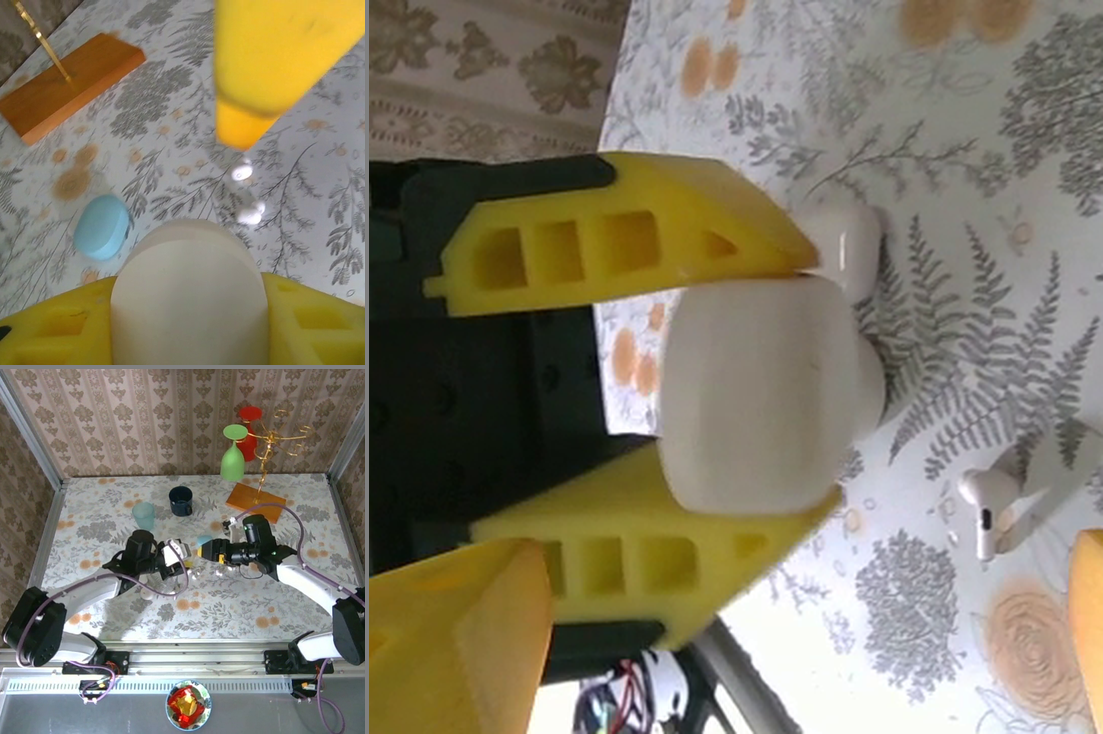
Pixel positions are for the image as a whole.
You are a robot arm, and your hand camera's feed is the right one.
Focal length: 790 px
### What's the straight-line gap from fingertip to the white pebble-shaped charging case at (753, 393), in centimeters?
My estimate: 3.1 centimeters.

